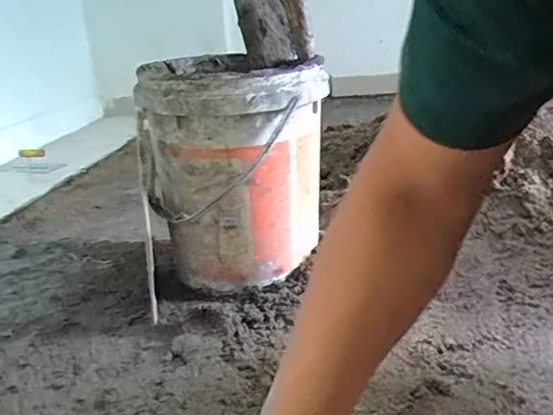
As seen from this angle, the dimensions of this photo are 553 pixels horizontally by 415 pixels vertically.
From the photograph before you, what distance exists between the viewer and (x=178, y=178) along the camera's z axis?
748 mm

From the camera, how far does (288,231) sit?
784mm

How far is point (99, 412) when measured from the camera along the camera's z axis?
593 millimetres

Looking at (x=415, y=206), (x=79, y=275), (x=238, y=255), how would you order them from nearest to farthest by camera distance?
(x=415, y=206) < (x=238, y=255) < (x=79, y=275)

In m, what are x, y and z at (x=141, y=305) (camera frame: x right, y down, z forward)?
(-0.228, 0.164, 0.815)

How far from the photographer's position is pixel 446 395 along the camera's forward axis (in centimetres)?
55.3

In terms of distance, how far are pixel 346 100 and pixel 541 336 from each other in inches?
73.97

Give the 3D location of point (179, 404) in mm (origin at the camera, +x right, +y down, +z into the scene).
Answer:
(-118, 240, 591)

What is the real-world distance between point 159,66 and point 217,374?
0.539 metres

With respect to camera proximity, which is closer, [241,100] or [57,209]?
[241,100]

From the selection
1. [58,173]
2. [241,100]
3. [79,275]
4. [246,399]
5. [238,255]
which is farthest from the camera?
[58,173]

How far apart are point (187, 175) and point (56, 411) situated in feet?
1.173

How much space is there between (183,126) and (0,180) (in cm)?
122.8

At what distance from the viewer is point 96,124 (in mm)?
2588

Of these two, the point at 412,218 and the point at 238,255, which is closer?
the point at 412,218

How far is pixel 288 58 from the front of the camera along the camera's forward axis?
724 mm

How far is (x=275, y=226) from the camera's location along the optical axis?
0.769 metres

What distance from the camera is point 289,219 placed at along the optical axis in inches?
30.56

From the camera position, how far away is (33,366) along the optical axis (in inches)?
27.08

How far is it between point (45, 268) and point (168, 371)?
1.609 feet

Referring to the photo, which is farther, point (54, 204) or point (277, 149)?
point (54, 204)

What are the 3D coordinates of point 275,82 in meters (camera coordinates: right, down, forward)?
(-0.001, -0.173, 0.669)

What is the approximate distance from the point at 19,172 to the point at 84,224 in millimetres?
597
